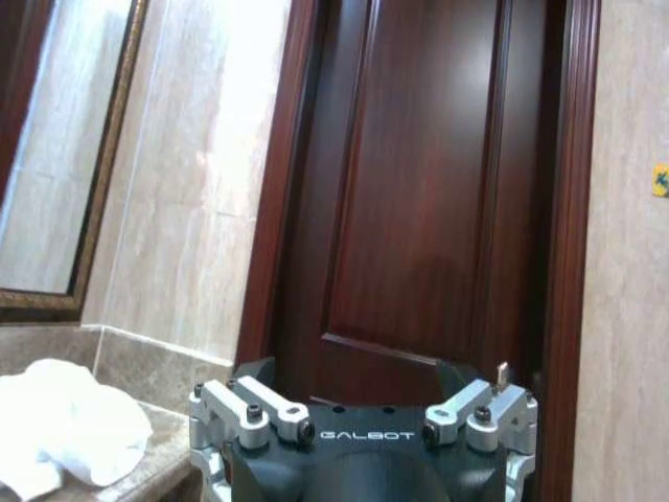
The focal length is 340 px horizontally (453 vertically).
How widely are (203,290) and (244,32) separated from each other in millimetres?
566

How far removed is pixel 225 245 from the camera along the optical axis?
0.894 metres

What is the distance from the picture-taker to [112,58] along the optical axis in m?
0.959

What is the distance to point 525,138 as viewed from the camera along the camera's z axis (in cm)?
98.4

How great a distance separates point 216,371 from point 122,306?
0.962ft

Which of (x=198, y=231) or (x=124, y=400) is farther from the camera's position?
(x=198, y=231)

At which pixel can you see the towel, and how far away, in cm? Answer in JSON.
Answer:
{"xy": [63, 437], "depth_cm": 49.3}

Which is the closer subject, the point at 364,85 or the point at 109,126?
the point at 109,126

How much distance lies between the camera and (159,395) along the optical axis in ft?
2.724

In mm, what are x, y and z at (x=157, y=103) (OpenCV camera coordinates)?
(-531, -322, 964)

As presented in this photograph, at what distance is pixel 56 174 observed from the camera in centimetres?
91.7

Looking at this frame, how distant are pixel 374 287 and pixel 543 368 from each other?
17.47 inches

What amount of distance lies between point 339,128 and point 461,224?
0.419 m

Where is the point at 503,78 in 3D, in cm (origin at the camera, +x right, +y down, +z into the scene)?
(47.9, -38.9, 101.0)

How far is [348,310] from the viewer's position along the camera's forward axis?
3.153 ft

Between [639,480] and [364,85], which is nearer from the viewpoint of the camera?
[639,480]

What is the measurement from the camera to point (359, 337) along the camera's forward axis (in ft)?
3.124

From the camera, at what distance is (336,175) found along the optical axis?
101.5cm
